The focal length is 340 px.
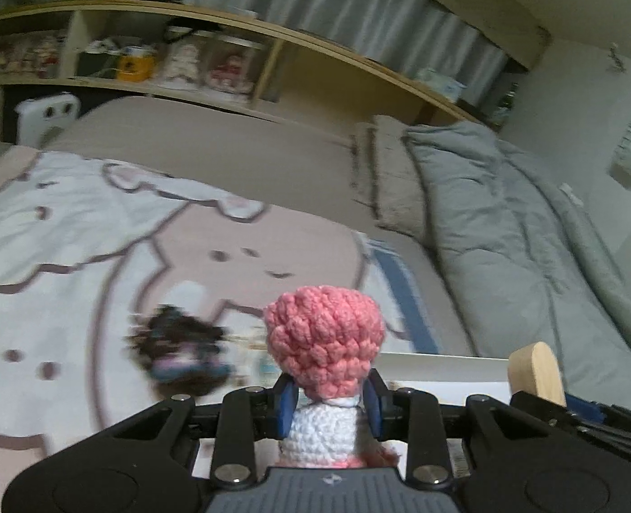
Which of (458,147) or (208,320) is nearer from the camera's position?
(208,320)

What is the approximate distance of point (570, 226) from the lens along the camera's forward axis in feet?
2.187

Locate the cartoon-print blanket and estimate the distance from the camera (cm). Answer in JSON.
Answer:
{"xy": [85, 239], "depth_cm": 35.6}

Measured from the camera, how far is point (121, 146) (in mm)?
577

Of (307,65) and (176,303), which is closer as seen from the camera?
(176,303)

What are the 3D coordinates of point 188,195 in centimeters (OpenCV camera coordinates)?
(-20.4, -10.1, 50.9)

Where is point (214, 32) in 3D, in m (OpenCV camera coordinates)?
(-0.322, -0.720, 0.860)

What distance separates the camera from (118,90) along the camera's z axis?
86.0 cm

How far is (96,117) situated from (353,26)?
95.6cm

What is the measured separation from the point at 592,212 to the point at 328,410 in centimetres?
117.4

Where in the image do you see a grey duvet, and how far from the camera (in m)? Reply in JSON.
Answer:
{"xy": [535, 239], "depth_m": 0.634}

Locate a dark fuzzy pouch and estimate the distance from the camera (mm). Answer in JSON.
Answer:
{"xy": [182, 356], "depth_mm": 253}

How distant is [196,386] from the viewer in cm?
27.7

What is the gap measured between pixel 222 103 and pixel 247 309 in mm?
809

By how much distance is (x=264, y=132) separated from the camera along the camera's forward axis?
89.6 cm

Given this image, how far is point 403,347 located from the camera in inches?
16.63

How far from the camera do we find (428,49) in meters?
1.134

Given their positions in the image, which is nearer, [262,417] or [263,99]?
[262,417]

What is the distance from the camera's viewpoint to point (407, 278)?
1.874ft

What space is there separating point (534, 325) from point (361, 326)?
1.644 feet
